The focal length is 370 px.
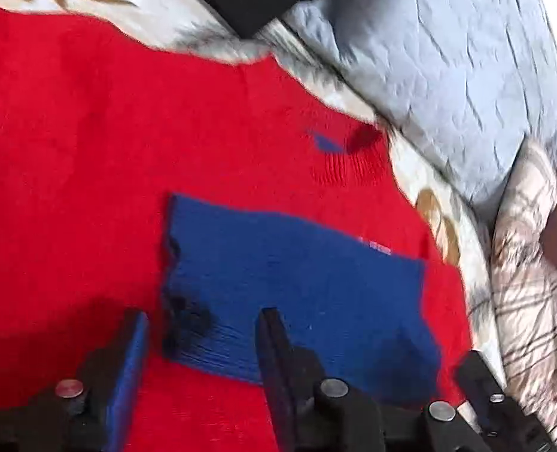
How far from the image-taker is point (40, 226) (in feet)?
0.349

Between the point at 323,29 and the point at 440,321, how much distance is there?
294mm

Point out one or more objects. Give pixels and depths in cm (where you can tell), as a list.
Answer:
- striped cushion [537, 311]
- grey quilted pillow [447, 60]: 36.1 cm

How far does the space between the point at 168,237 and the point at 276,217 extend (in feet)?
0.220

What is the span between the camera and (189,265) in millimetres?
146

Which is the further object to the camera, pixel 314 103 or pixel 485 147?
pixel 485 147

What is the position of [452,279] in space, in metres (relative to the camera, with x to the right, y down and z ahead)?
(0.167, 0.049, 0.319)

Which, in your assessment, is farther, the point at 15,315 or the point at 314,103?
the point at 314,103

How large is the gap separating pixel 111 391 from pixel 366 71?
1.189ft

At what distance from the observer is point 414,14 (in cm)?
31.7

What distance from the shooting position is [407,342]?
0.235 m

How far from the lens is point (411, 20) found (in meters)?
0.319

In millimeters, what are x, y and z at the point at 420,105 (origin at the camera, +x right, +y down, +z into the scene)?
(171, -136, 391)

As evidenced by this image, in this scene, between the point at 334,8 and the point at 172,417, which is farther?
the point at 334,8

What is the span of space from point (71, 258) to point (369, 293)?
6.87 inches

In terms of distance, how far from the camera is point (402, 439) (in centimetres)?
7.1

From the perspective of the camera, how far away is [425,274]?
0.289 meters

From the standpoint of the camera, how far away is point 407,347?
23.3 cm
